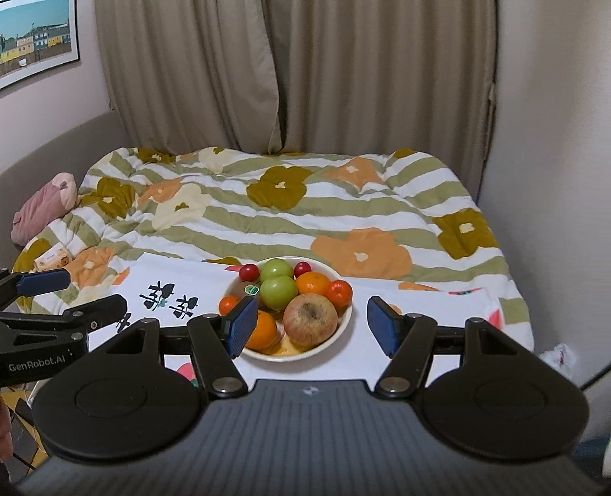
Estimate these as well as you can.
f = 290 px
Query: Is the red apple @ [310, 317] under 100 millimeters wide? True or false?
Result: true
Query: Down or up in the picture: which way must the small red tomato @ [249, 272] go to end up at the bowl @ [283, 352]?
Result: down
Query: If the small red tomato @ [249, 272] marks the destination, how far should the red apple @ [310, 317] travel left/right, up/down and forward/back as the camera sees it? I need it in mm. Count right and up and forward as positive.
Result: (-97, +44, +93)
